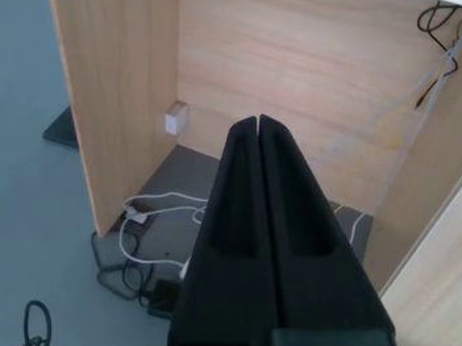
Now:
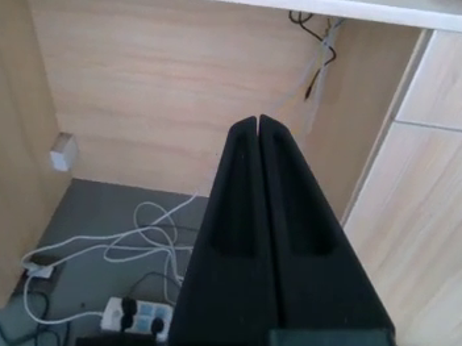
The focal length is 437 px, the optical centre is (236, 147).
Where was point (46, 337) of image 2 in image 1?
[132, 272]
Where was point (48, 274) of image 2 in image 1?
[142, 220]
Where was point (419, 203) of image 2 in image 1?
out of view
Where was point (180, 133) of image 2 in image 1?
[285, 120]
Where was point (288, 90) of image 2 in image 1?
[401, 96]
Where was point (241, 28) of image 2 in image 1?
[366, 28]
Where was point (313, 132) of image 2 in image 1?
[417, 140]
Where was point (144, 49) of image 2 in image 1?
[270, 35]
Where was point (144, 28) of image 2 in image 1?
[274, 15]
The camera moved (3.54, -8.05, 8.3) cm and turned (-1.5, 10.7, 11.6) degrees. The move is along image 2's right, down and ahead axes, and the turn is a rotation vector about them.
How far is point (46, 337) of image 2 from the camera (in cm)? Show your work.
Same point in image 1: (132, 272)
Lens distortion: small
With the camera's turn undone = (132, 272) rotated by (1.5, -10.7, -11.6) degrees = (71, 294)
Disparity in y = 294 - 337 = -43 px
Pixels from centre = 294 - 147 = 147 px
Depth = (focal length * move down - pixels from centre * move ahead) / disparity = (437 * (-8.05) - 147 * 8.3) / (-43) = (-3517.85 - 1220.1) / (-43) = -4737.95 / (-43) = 110.2 cm
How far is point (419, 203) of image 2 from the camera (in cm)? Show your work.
Same point in image 1: out of view, so can't triangulate
Depth by eye ~ 65.5 cm
